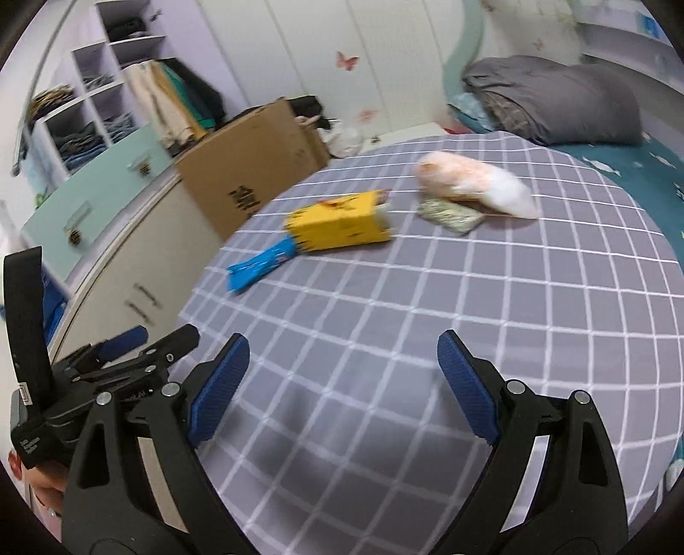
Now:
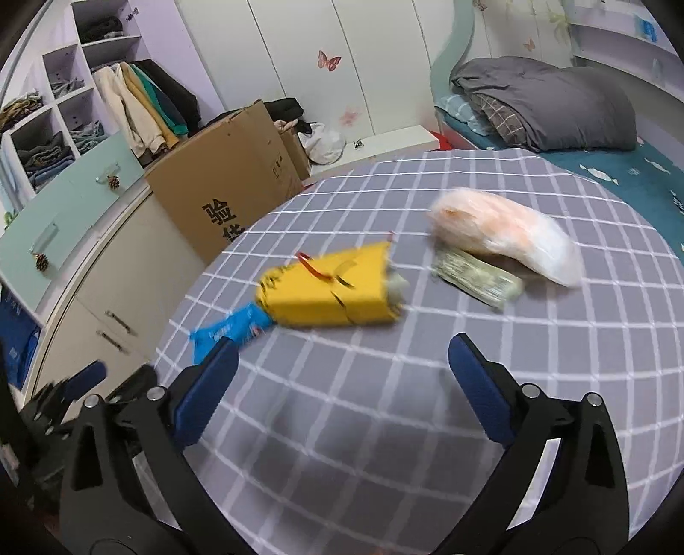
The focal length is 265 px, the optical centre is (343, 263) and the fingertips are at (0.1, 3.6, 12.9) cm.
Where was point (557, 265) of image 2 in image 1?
[509, 201]
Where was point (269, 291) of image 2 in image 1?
[295, 220]
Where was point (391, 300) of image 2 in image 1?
[383, 225]
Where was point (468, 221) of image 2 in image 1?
[437, 171]
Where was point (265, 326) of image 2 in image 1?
[288, 255]
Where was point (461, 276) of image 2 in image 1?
[437, 214]
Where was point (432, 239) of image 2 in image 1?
[419, 194]
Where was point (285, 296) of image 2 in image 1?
[306, 221]
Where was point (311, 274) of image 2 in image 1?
[325, 207]
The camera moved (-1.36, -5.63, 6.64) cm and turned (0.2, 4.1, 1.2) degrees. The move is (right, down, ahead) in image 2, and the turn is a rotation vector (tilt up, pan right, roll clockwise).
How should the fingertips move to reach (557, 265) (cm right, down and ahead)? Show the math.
Same point in image 1: (509, 201)
Lens distortion: too large to triangulate
Depth ≈ 13.0 cm
Right of the camera ≈ 13.9 cm
Down from the camera ≈ 0.2 cm
From the fingertips = (right, down, depth) − fingertips = (13.9, 0.2, 13.0) − (0.1, 3.6, 12.9) = (13.8, -3.4, 0.1) cm
If I closed now, would that point be between the fingertips? no
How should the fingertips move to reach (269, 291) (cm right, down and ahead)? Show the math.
Same point in image 1: (295, 220)
Lens distortion: small
Corrected for the turn = (295, 220) rotated by (-0.2, -4.1, -1.2) degrees = (274, 222)
Shift in y = 222 − 291 = -69 px
Pixels from centre = 222 − 263 = -41 px
Depth = (focal length × move down − pixels from centre × move ahead) ÷ shift = (265 × (-5.63) − (-41) × 6.64) ÷ (-69) = (-1491.95 − (-272.24)) ÷ (-69) = -1219.71 ÷ (-69) = 17.7 cm
Right of the camera ≈ -5.1 cm
Down from the camera ≈ 2.0 cm
From the fingertips = (right, down, depth) − fingertips = (-5.1, 2.0, 17.7) − (0.1, 3.6, 12.9) = (-5.2, -1.6, 4.8) cm
If I closed now, would that point be between the fingertips? no
